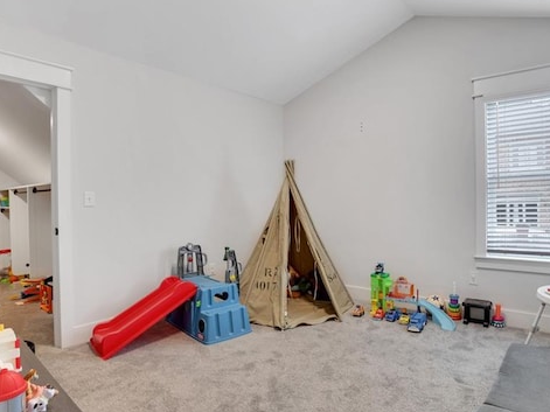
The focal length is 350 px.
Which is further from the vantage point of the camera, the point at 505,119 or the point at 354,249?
the point at 354,249

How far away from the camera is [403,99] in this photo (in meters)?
3.48

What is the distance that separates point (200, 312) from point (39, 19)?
240 cm

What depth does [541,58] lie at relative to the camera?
2693mm

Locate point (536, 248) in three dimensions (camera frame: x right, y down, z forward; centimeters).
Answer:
(223, 36, 279)

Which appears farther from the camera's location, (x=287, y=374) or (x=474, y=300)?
(x=474, y=300)

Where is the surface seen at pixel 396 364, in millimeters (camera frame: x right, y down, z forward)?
(827, 1076, 2313)

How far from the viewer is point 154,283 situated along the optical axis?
3357 mm

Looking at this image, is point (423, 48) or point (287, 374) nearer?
point (287, 374)

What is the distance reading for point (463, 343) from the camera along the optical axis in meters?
2.58

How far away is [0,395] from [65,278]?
227 centimetres

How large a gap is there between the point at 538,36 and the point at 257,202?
3.12m

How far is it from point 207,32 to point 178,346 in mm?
2579

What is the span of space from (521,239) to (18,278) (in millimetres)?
6210

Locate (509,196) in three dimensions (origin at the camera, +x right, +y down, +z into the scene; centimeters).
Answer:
(207, -8, 291)

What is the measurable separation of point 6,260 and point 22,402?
19.3 ft

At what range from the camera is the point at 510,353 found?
1763 mm

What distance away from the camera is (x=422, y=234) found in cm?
338

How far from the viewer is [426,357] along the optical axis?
7.83 feet

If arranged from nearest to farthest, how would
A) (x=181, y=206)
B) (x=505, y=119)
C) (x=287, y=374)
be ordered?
(x=287, y=374) → (x=505, y=119) → (x=181, y=206)

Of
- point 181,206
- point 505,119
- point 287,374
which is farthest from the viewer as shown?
point 181,206

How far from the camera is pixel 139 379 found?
2301mm

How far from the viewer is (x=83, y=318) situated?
295 cm
